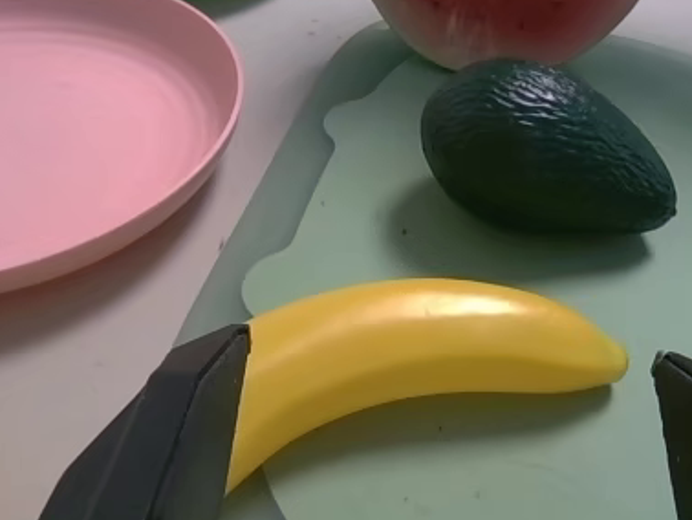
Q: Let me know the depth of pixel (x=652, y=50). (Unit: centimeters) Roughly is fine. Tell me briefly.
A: 37 cm from the camera.
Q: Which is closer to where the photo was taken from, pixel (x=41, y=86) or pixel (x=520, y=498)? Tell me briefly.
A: The closer one is pixel (x=520, y=498).
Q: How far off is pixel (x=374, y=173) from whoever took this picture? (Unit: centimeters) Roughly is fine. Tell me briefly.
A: That's 30 cm.
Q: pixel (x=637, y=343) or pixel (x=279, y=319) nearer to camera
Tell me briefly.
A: Pixel (x=279, y=319) is nearer.
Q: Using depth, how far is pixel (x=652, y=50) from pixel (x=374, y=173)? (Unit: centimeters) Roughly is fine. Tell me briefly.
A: Around 18 cm, point to point.
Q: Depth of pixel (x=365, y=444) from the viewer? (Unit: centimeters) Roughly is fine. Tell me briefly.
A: About 21 cm from the camera.
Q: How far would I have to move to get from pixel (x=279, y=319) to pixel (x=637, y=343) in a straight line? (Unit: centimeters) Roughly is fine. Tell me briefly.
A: Estimated: 12 cm.
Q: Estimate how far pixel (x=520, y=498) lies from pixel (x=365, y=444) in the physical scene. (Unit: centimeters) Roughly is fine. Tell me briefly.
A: roughly 5 cm
